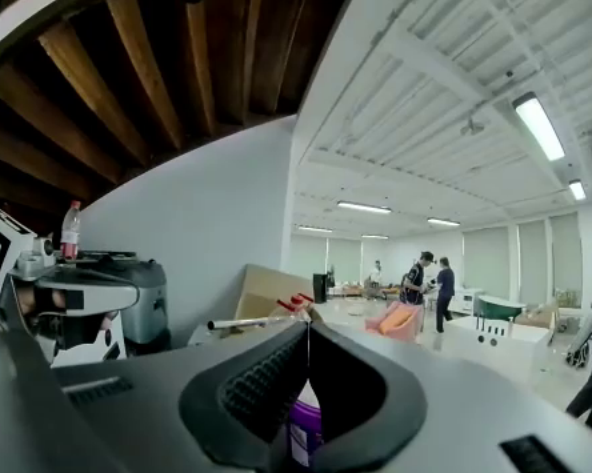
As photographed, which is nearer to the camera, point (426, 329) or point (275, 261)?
point (275, 261)

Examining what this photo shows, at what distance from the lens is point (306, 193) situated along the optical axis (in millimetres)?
4130

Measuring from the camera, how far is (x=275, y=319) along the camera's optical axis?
3.270 feet

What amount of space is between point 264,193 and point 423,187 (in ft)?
9.32

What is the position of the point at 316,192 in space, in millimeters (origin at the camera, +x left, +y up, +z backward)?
(-411, 887, -3966)

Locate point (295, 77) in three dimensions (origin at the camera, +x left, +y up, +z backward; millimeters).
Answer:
(23, 1217, -1296)

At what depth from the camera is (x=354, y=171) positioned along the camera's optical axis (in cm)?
252.2

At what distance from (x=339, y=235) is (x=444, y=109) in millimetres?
4505

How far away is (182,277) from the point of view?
1409 millimetres

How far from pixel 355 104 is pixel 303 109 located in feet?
1.78

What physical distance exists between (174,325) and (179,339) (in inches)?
4.35

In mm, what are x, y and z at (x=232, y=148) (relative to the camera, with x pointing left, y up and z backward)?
(529, 717, -1543)

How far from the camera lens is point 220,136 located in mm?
1468

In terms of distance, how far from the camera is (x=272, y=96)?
133.3 centimetres

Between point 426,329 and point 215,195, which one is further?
point 426,329

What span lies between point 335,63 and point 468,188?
341.4 cm

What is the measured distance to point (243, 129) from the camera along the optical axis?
1.54 m

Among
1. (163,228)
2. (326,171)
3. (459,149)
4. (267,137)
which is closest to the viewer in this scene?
(163,228)

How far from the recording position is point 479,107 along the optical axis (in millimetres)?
986

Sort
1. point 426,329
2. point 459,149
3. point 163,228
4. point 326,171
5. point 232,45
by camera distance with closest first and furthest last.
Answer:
point 232,45 < point 163,228 < point 459,149 < point 326,171 < point 426,329

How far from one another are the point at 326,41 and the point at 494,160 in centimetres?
262.9

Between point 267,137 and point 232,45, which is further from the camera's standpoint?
point 267,137

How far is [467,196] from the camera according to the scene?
3038mm
